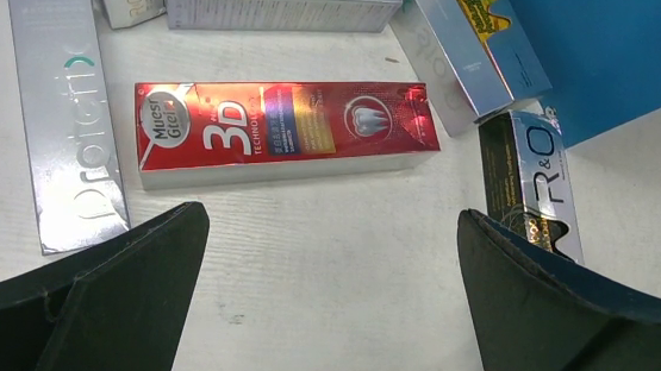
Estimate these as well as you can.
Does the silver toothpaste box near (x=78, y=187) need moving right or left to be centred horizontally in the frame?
Right
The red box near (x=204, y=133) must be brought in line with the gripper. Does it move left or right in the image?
Right
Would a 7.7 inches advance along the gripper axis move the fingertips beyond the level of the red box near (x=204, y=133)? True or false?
True
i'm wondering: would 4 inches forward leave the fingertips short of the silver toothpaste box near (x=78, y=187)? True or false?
False
